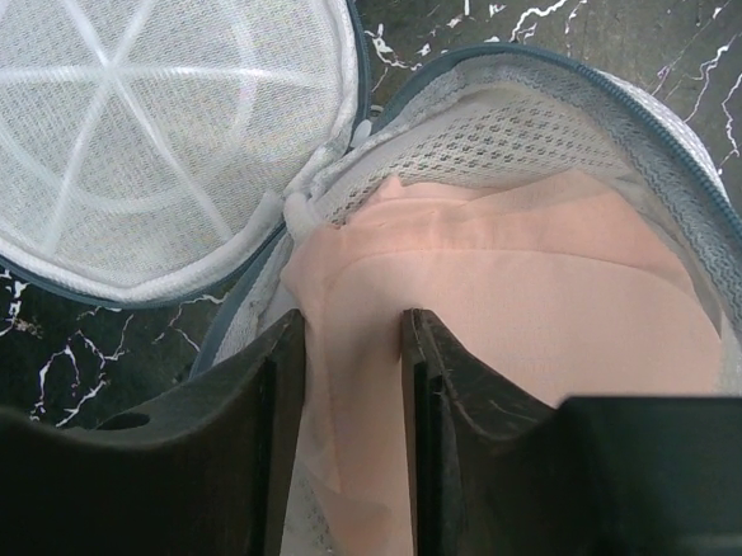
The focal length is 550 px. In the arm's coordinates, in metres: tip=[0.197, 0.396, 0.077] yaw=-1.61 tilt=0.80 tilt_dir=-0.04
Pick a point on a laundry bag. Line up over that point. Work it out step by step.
Laundry bag: pixel (127, 83)
Where the gripper would land: (353, 320)
Error right in the image ≈ -0.075 m
Error up in the image ≈ 0.072 m
Image right, in the arm's axes = (cos(yaw), sin(yaw)) = (cos(-1.61), sin(-1.61)) = (-0.039, -0.999)
Image up, in the arm's axes = (-sin(yaw), cos(yaw)) = (0.999, -0.039)
Move = error right * image right + error up * image up = -0.075 * (-0.039, -0.999) + 0.072 * (0.999, -0.039) = (0.075, 0.072) m
New position = tip + move = (0.197, 0.396) + (0.075, 0.072) = (0.272, 0.468) m
Length of the move = sqrt(0.075^2 + 0.072^2) = 0.104 m
Lined up to begin with (within 0.02 m)? 0.104 >= 0.02, so no
